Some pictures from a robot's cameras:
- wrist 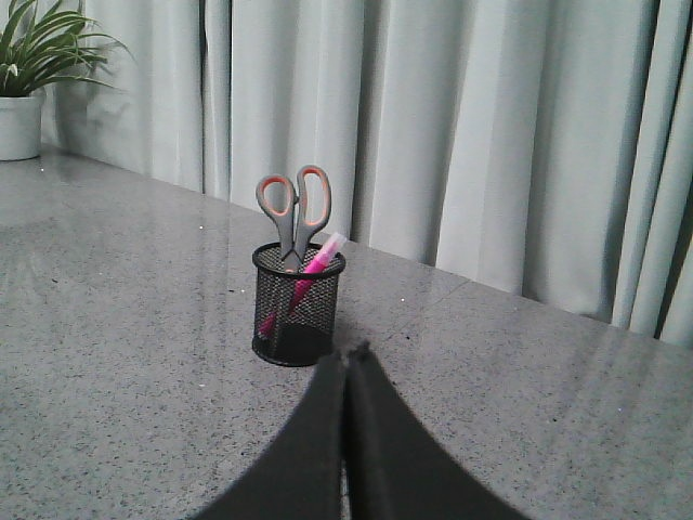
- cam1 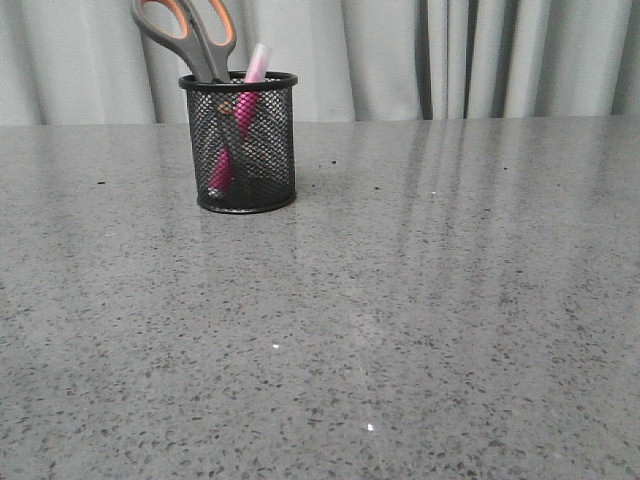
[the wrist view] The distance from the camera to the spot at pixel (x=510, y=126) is 67 cm.
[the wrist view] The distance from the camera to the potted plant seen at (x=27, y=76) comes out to 118 cm.
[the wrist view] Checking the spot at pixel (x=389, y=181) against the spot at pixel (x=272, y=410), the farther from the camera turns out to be the spot at pixel (x=389, y=181).
